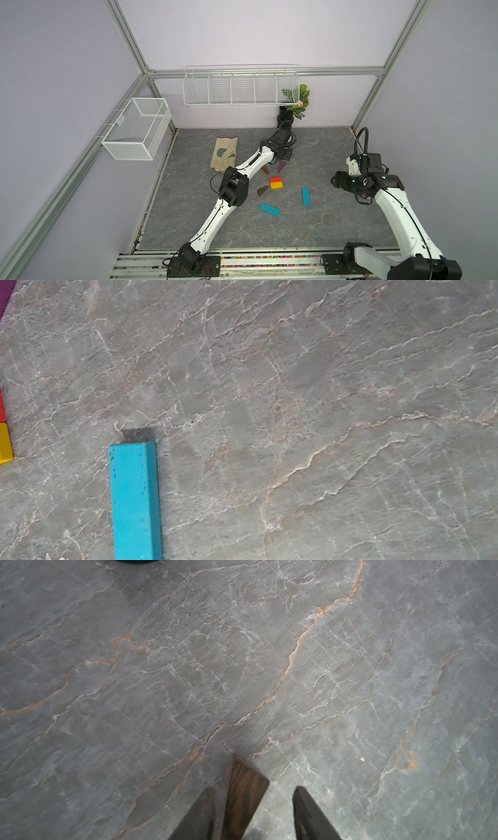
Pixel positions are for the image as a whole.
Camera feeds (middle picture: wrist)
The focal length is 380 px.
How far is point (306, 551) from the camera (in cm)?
23.7
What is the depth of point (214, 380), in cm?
25.5
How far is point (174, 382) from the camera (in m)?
0.26
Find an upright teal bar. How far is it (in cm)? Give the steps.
Position in the image: (135, 515)
Edges: (112, 517), (160, 514)
Span in pixels = sqrt((160 - 112)**2 + (517 - 514)**2) = 48 px
Physical span ~ 3.4 cm
Distance = focal length * physical span / span in pixels = 380 * 3.4 / 48 = 26.9 cm
